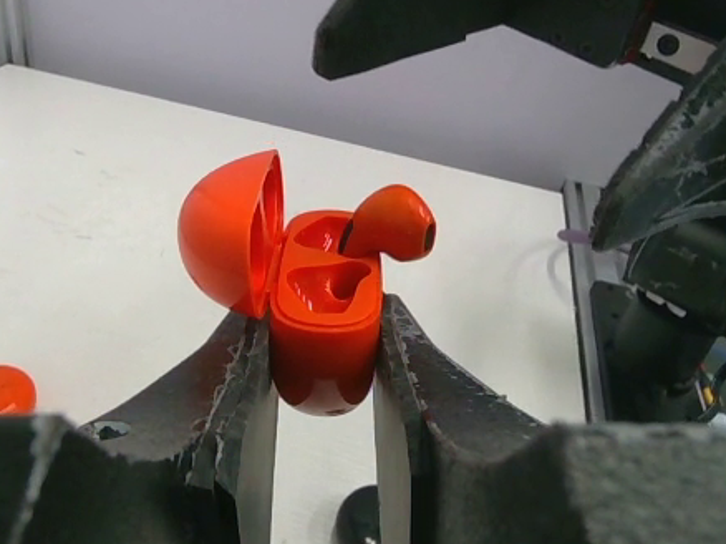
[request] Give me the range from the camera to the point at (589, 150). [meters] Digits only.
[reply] 0.754
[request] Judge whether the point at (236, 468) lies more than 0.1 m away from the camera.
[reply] no
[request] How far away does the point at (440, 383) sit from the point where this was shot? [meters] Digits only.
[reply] 0.093
